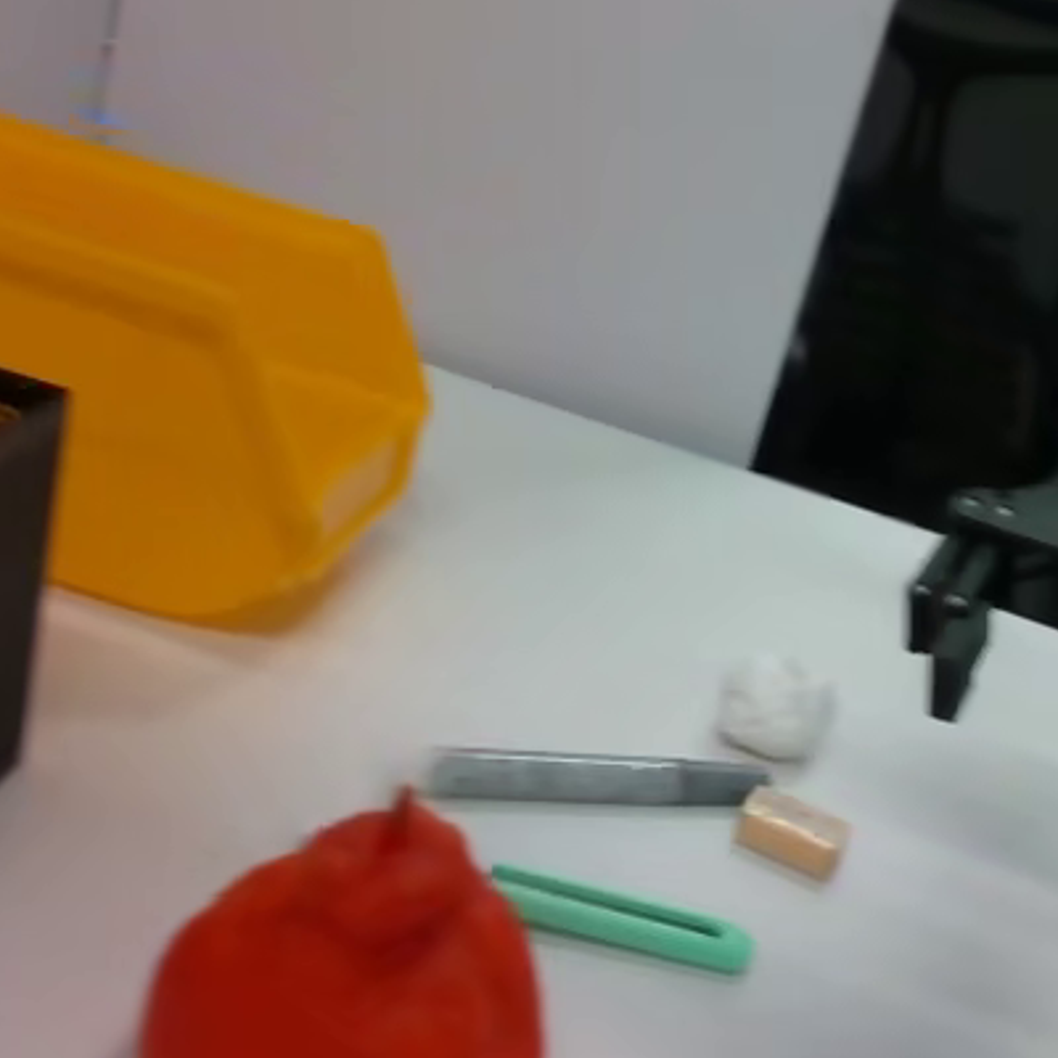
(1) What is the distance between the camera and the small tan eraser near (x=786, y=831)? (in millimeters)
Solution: 494 mm.
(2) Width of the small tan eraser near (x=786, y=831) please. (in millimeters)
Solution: 21 mm.
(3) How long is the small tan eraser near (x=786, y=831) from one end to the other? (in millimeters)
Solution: 32 mm.
